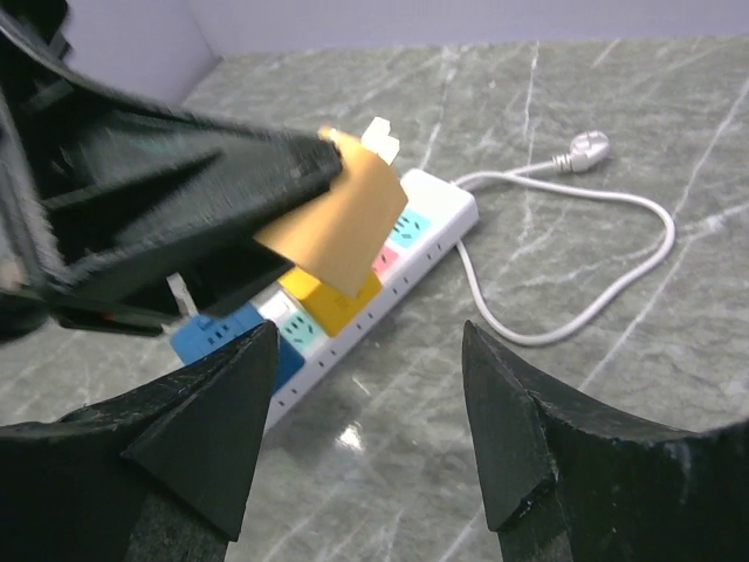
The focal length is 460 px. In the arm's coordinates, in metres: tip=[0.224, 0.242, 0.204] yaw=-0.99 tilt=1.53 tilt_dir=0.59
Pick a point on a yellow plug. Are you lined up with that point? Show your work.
Yellow plug: at (334, 309)
Going straight down, the gripper lands at: (467, 482)
Error right in the image ≈ -0.077 m
Error up in the image ≈ 0.113 m
Image right, in the arm's axes = (cos(yaw), sin(yaw)) = (cos(-0.99), sin(-0.99)) = (0.549, -0.836)
Image up, in the arm's axes = (-sin(yaw), cos(yaw)) = (0.836, 0.549)
Move = error right × image right + error up × image up = -0.077 × (0.549, -0.836) + 0.113 × (0.836, 0.549) = (0.052, 0.126) m
New position = tip + move = (0.224, 0.242) + (0.052, 0.126) = (0.276, 0.368) m
Distance to move = √(0.052² + 0.126²) = 0.136 m
Lined up (within 0.02 m)? 0.136 ≥ 0.02, so no
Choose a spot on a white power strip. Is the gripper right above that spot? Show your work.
White power strip: at (442, 211)
Going straight down, the gripper lands at: (467, 482)
Error right in the image ≈ 0.007 m (measured parallel to the ground, though from here the point appears left of the landing spot)
Error up in the image ≈ 0.212 m
Image right, in the arm's axes = (cos(yaw), sin(yaw)) = (cos(-0.99), sin(-0.99)) = (0.549, -0.836)
Image up, in the arm's axes = (-sin(yaw), cos(yaw)) = (0.836, 0.549)
Move = error right × image right + error up × image up = 0.007 × (0.549, -0.836) + 0.212 × (0.836, 0.549) = (0.181, 0.111) m
New position = tip + move = (0.224, 0.242) + (0.181, 0.111) = (0.405, 0.353) m
Distance to move = √(0.181² + 0.111²) = 0.212 m
Lined up (within 0.02 m)? 0.212 ≥ 0.02, so no
